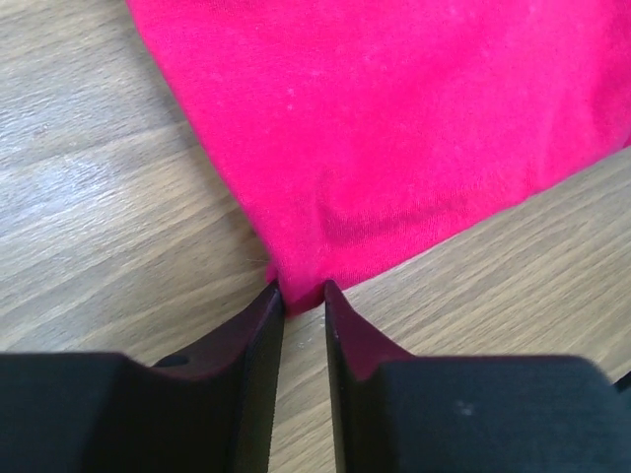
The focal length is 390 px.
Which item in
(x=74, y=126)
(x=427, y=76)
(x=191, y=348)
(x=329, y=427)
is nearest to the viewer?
(x=191, y=348)

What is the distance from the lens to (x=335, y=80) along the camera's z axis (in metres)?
0.141

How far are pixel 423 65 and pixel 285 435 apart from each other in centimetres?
16.3

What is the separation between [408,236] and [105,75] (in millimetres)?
123

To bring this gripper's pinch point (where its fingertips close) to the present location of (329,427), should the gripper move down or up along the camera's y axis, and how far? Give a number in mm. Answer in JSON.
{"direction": "down", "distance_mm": 65}

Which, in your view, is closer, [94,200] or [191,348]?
[191,348]

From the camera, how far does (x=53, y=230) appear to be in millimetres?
124

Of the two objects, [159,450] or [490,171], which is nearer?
[159,450]

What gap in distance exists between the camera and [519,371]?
0.032m

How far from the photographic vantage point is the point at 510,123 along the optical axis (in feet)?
0.546

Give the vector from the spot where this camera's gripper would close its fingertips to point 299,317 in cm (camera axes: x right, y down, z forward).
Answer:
(-0.1, 1.3, 1.0)

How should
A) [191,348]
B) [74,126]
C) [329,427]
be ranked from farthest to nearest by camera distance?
[329,427], [74,126], [191,348]

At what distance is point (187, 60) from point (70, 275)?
0.265 ft

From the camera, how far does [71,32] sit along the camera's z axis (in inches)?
4.58

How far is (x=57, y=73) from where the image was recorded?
117 mm

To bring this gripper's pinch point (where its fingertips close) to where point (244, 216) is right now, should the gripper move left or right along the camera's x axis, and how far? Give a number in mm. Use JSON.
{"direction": "left", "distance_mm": 21}

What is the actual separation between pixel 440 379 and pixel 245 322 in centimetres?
7.4

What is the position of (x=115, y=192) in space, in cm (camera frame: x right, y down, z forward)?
(-6.8, -1.6, 12.8)

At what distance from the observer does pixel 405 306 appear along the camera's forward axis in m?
0.176

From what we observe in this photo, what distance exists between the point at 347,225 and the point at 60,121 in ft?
0.332

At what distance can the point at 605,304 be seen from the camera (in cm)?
22.3

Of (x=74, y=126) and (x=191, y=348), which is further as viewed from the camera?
(x=74, y=126)

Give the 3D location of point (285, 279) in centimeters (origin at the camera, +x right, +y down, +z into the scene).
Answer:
(-1.2, 1.4, 14.3)

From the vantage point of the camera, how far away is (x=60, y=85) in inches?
4.64

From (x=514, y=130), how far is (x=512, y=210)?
1.56 inches

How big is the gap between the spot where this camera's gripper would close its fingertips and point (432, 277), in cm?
6.6

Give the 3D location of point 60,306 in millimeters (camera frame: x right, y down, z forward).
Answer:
(-86, 22, 128)
